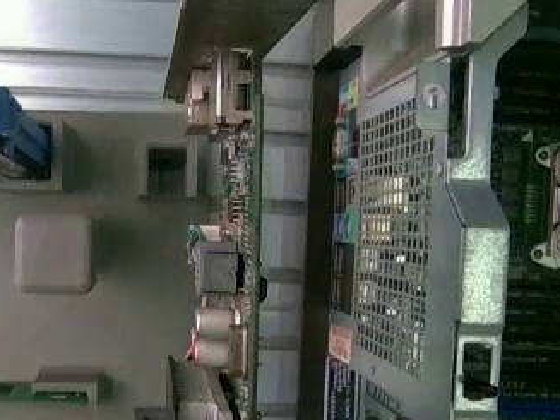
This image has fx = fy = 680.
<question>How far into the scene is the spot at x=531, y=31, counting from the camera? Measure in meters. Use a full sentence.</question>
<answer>From where the picture was taken, the spot at x=531, y=31 is about 0.398 meters away.</answer>
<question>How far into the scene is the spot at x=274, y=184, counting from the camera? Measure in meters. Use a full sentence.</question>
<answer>From where the picture was taken, the spot at x=274, y=184 is about 0.401 meters away.</answer>
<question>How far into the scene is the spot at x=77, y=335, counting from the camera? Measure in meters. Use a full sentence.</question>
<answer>From where the picture was taken, the spot at x=77, y=335 is about 0.371 meters away.</answer>
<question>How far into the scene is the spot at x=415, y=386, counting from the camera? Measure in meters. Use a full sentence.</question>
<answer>From where the picture was taken, the spot at x=415, y=386 is about 0.270 meters away.</answer>
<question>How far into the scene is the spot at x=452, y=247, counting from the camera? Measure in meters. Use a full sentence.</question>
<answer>From where the picture was taken, the spot at x=452, y=247 is about 0.247 meters away.</answer>
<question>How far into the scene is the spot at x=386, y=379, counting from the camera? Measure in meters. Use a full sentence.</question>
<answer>From where the picture was taken, the spot at x=386, y=379 is about 0.300 meters away.</answer>
